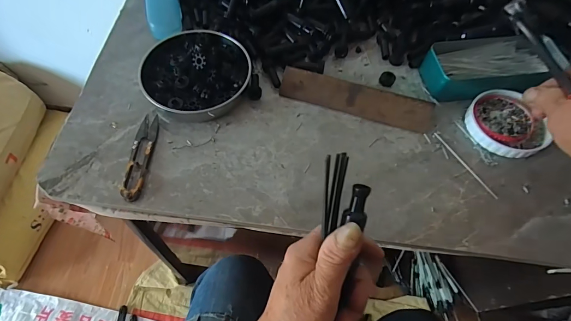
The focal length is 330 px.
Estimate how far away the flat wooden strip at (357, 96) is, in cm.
40.5
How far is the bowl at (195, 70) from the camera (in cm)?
42.7
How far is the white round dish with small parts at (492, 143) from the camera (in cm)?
38.7
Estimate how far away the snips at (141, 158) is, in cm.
38.6
